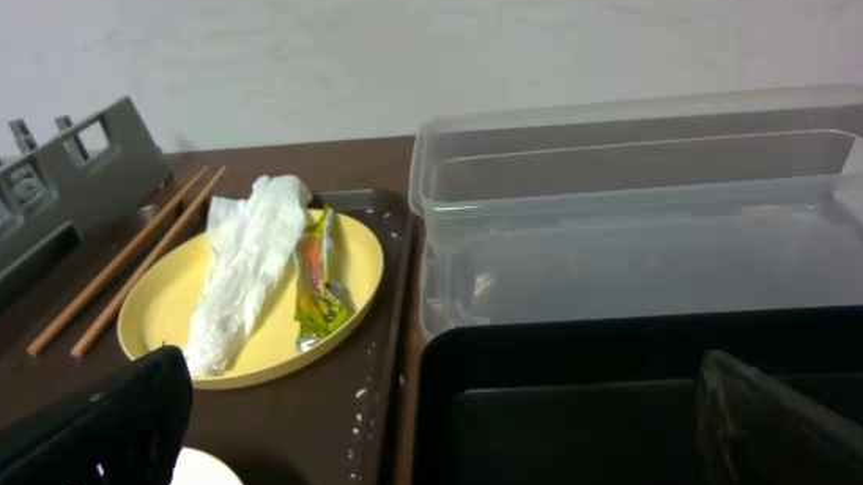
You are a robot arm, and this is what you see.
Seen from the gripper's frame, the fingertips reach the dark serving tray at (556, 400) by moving 66 mm to the right, 141 mm down and 139 mm forward.
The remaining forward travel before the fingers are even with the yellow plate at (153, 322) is 219 mm.
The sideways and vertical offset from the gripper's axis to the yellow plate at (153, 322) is 200 mm to the left and 151 mm down.
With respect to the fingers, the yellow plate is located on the left.
